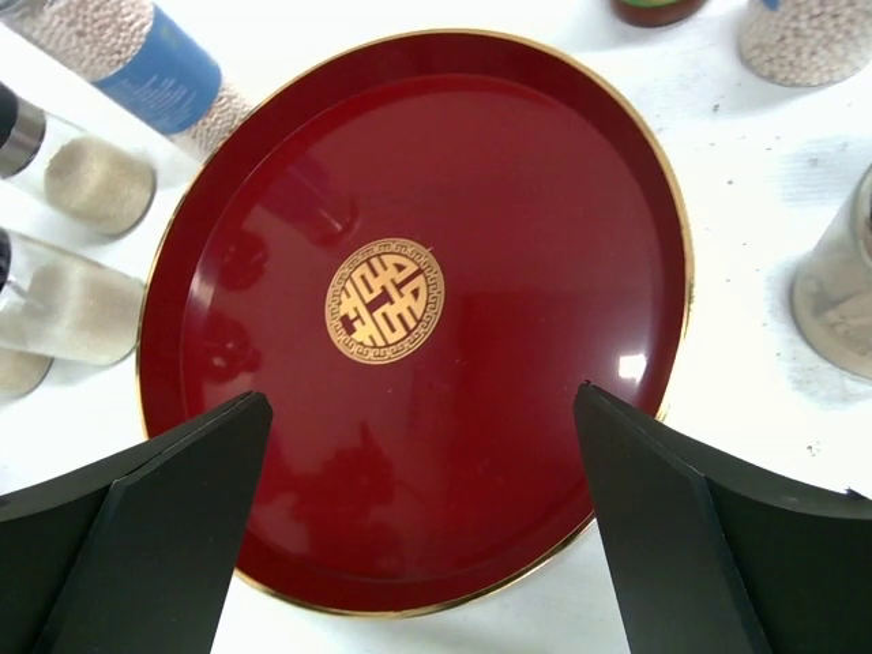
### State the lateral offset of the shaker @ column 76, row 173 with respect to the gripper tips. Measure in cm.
22 cm left.

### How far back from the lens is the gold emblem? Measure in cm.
29 cm.

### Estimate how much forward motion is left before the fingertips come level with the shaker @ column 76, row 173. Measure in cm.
22 cm.

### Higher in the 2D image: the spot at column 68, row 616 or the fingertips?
The fingertips.

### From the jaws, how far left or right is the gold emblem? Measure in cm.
2 cm left.

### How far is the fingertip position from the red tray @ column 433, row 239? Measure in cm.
15 cm.

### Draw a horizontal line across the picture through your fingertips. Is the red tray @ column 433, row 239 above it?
Yes.

